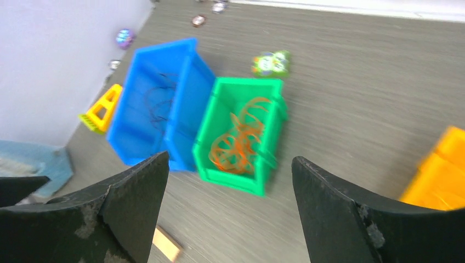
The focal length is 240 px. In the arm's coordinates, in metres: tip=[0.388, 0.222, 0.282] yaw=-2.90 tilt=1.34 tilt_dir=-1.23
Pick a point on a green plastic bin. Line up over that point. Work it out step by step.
Green plastic bin: at (234, 90)
Going straight down, the gripper lands at: (298, 208)
Offset right in the picture ≈ -0.079 m
Offset up in the picture ≈ 0.200 m
Picture right, in the arm's axes = (cos(yaw), sin(yaw)) = (cos(-2.90), sin(-2.90)) = (-0.971, -0.239)
Picture up, in the arm's axes = (-sin(yaw), cos(yaw)) = (0.239, -0.971)
Move = offset right × picture right + offset up × picture up = -0.079 × (-0.971, -0.239) + 0.200 × (0.239, -0.971) = (0.125, -0.175) m
Target = tip + move = (0.388, 0.222) + (0.125, -0.175) = (0.513, 0.047) m
Length of the move = √(0.125² + (-0.175)²) = 0.215 m
Already lined up (within 0.02 m)? 0.215 ≥ 0.02, so no
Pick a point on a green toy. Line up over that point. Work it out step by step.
Green toy: at (270, 67)
Going straight down, the gripper lands at: (298, 208)
Offset right in the picture ≈ -0.019 m
Offset up in the picture ≈ 0.262 m
Picture right, in the arm's axes = (cos(yaw), sin(yaw)) = (cos(-2.90), sin(-2.90)) = (-0.971, -0.239)
Picture up, in the arm's axes = (-sin(yaw), cos(yaw)) = (0.239, -0.971)
Move = offset right × picture right + offset up × picture up = -0.019 × (-0.971, -0.239) + 0.262 × (0.239, -0.971) = (0.081, -0.250) m
Target = tip + move = (0.388, 0.222) + (0.081, -0.250) = (0.469, -0.028) m
Length of the move = √(0.081² + (-0.250)²) = 0.263 m
Already lined up (within 0.02 m)? 0.263 ≥ 0.02, so no
